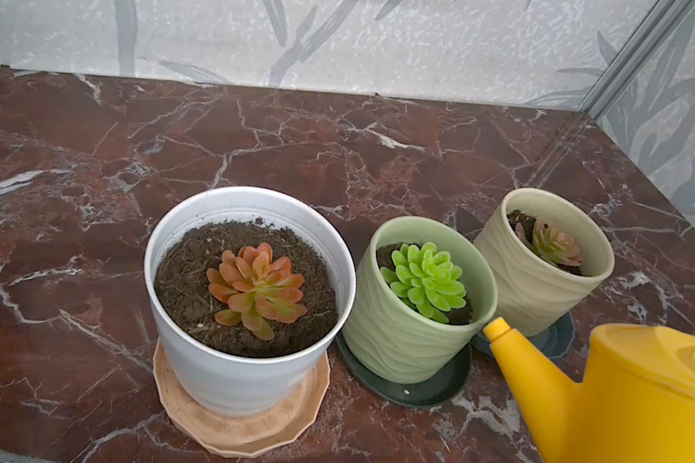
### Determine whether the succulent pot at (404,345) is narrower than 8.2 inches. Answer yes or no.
yes

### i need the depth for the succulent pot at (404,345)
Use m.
Approximately 0.332 metres.

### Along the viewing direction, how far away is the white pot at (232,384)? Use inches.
10.0 inches or so.

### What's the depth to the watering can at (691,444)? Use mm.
Roughly 197 millimetres from the viewpoint.

